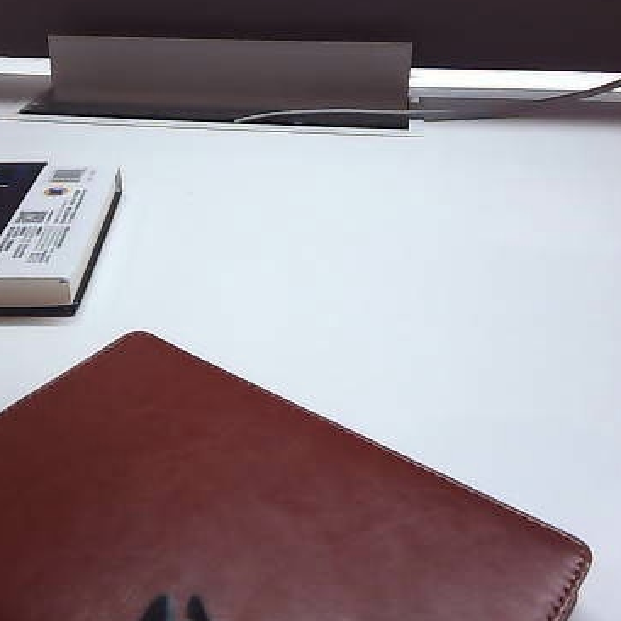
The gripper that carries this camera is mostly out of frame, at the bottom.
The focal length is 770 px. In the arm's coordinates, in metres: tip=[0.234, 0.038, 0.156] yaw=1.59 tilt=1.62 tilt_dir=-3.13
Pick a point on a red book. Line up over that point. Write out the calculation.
Red book: pixel (236, 530)
Going straight down, the gripper lands: below the image
Gap right in the image ≈ -0.004 m
Gap up in the image ≈ 0.125 m
Image right, in the arm's axes = (cos(yaw), sin(yaw)) = (cos(1.59), sin(1.59)) = (-0.019, 1.000)
Image up, in the arm's axes = (-sin(yaw), cos(yaw)) = (-1.000, -0.019)
Move = gap right × image right + gap up × image up = -0.004 × (-0.019, 1.000) + 0.125 × (-1.000, -0.019) = (-0.125, -0.006) m
Target = tip + move = (0.234, 0.038) + (-0.125, -0.006) = (0.109, 0.032) m
Distance to move = √((-0.125)² + (-0.006)²) = 0.125 m
Lined up to begin with (within 0.02 m)? 0.125 ≥ 0.02, so no
